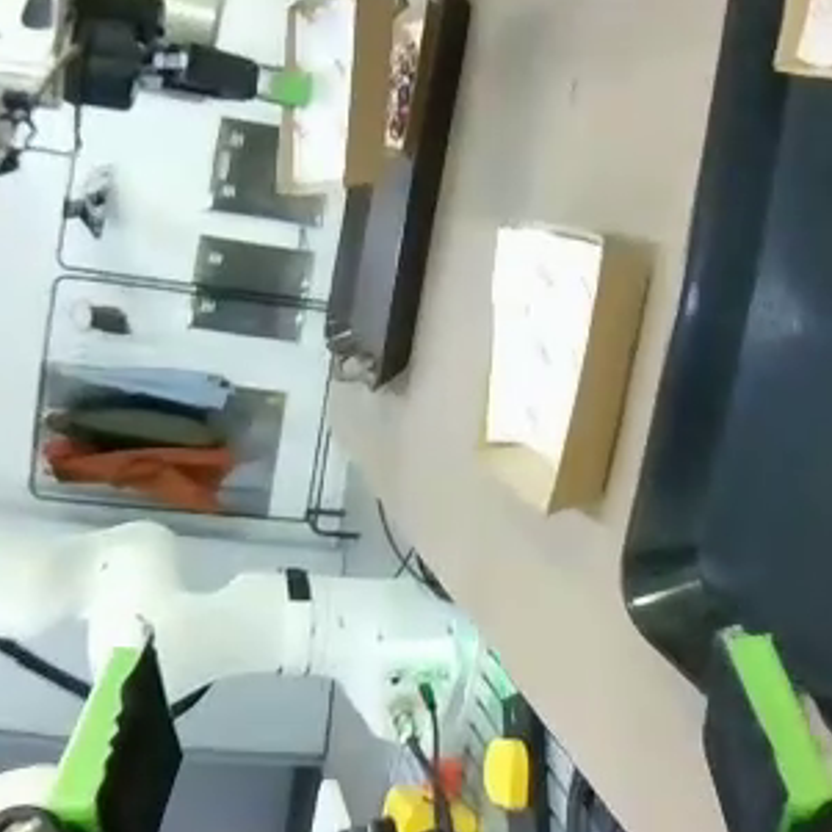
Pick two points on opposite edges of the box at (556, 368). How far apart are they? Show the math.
Actual span ≈ 14.8 cm
Edge pixels: (536, 508), (577, 232)
Apparent span = √((577 − 536)² + (508 − 232)²) = 279 px
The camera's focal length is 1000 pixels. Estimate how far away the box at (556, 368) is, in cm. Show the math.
Depth = focal length × actual span / apparent span = 1000 × 14.8 / 279 = 53.0 cm
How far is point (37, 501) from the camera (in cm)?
413.4
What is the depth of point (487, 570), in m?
0.637
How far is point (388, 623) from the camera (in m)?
1.032
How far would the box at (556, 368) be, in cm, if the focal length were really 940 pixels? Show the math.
Depth = focal length × actual span / apparent span = 940 × 14.8 / 279 = 49.9 cm
